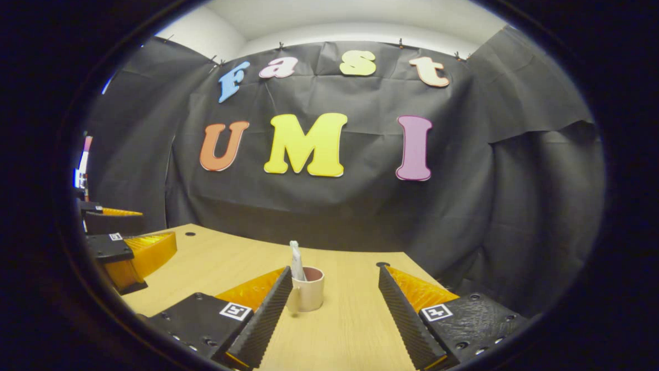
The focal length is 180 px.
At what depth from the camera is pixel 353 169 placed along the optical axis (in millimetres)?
713

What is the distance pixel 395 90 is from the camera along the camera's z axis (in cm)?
70.8

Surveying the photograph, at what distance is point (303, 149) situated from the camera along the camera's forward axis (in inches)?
30.02

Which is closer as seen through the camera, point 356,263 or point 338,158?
point 356,263

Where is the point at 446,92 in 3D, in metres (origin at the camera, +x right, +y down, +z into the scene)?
(0.566, -0.529, 0.623)

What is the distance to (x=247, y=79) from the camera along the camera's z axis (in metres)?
0.86

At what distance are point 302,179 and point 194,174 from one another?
0.70 meters

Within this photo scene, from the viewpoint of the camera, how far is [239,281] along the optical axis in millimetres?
390

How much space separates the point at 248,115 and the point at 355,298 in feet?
3.36

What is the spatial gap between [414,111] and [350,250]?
75.7cm

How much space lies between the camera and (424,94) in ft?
2.17

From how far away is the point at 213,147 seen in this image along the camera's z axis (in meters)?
0.84

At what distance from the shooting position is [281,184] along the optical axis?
2.508 ft

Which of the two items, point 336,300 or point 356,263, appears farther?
point 356,263

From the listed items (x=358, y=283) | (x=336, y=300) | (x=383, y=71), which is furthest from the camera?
(x=383, y=71)

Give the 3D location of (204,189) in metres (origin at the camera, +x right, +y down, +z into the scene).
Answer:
(-0.689, 0.018, 0.814)

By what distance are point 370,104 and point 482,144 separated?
0.58m
